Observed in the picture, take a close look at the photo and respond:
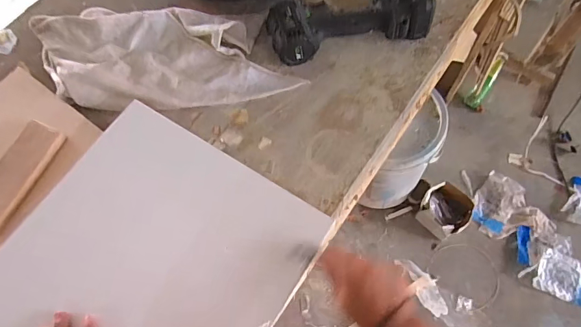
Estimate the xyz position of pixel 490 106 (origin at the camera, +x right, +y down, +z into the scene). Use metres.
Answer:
(0.775, -0.220, 1.514)

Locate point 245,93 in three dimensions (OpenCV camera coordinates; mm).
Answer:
(-66, -105, 614)

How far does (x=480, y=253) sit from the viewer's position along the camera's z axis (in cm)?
128.9

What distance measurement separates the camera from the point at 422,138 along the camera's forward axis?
105.5 centimetres

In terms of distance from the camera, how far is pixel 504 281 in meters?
1.23

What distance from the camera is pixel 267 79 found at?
0.62 metres

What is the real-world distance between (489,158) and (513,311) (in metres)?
0.52

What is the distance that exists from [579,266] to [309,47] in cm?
120.4

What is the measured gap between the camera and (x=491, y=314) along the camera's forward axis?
1.20 meters

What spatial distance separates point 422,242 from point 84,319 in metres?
1.07

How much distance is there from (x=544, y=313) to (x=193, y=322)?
119.3cm

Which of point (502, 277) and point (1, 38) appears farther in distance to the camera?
point (502, 277)

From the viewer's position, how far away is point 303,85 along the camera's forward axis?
24.15 inches

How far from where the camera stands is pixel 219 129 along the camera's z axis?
594 millimetres

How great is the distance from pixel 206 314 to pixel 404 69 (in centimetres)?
44.5

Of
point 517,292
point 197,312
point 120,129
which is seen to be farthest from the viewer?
point 517,292

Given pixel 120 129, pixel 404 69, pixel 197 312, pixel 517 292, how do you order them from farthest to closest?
pixel 517 292
pixel 404 69
pixel 120 129
pixel 197 312

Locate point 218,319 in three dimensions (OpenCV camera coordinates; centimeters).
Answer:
(-8.1, 17.7, 45.4)

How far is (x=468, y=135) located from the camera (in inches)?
56.90

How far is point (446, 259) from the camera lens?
1309 mm

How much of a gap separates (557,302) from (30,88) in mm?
1466

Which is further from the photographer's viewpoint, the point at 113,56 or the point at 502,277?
the point at 502,277

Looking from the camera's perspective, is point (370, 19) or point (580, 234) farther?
point (580, 234)
